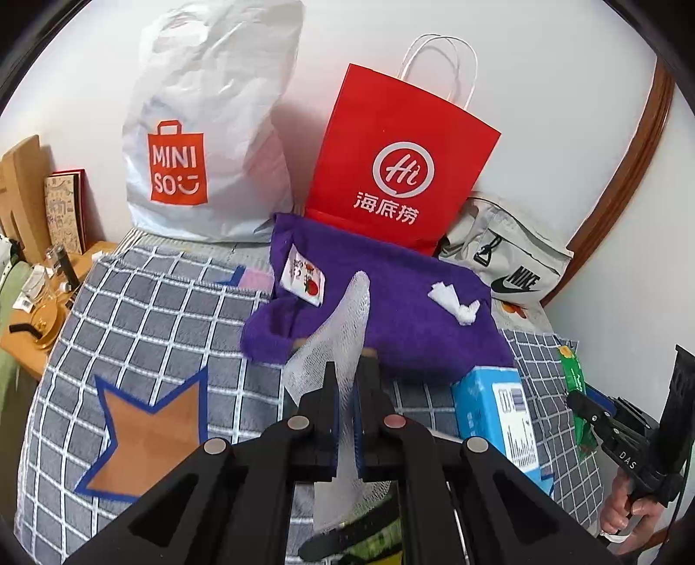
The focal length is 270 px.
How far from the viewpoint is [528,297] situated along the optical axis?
479mm

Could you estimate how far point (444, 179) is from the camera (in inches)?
13.10

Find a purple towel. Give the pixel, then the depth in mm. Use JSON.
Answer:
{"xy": [391, 313], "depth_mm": 361}

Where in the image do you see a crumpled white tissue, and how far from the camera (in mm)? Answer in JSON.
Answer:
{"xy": [454, 299], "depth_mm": 396}

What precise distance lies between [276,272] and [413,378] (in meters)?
0.199

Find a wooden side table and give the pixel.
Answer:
(28, 359)

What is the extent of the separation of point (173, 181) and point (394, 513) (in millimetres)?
400

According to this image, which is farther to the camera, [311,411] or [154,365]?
[154,365]

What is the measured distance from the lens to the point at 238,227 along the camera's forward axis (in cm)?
32.0

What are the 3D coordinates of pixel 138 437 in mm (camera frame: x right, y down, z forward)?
(-184, 123, 164)

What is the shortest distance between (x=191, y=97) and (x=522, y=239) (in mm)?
540

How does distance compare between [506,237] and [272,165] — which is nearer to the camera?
[272,165]

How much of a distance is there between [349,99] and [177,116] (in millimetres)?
198

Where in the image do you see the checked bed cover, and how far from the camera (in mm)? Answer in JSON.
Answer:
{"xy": [152, 313], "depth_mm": 247}

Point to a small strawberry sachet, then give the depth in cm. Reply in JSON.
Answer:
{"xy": [303, 283], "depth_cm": 31.9}

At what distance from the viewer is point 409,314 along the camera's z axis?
0.372 meters

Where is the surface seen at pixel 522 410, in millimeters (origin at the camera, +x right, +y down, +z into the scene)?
(218, 132, 251)

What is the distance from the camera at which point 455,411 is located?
0.293m

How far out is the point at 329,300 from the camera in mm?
341

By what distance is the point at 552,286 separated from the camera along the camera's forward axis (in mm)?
471

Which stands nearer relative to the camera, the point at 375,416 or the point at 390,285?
the point at 375,416

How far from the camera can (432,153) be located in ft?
0.996

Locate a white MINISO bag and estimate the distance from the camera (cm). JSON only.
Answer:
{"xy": [203, 144], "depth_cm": 20.6}
